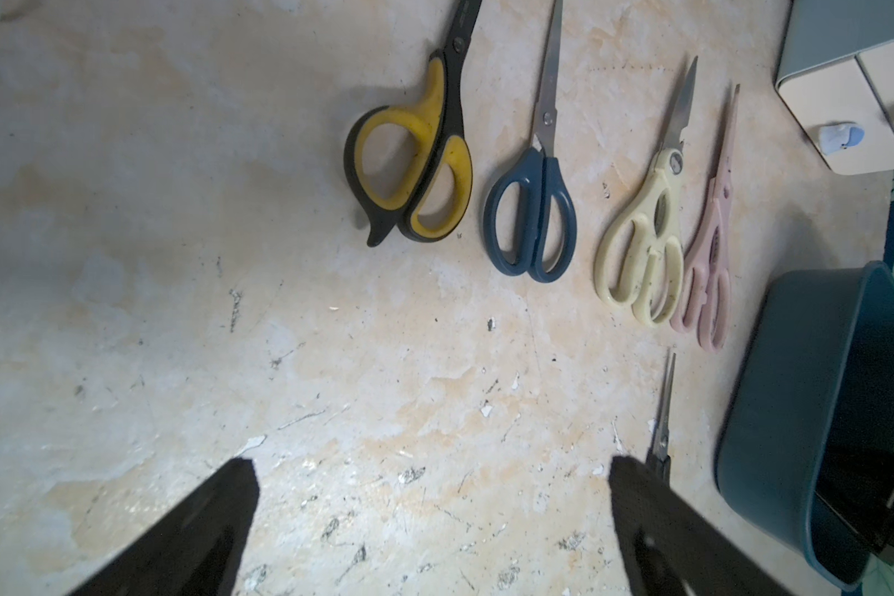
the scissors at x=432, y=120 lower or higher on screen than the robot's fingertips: higher
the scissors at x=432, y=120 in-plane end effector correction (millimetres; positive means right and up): (-4, +65)
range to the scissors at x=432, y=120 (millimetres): 180
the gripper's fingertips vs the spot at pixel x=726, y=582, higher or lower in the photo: higher
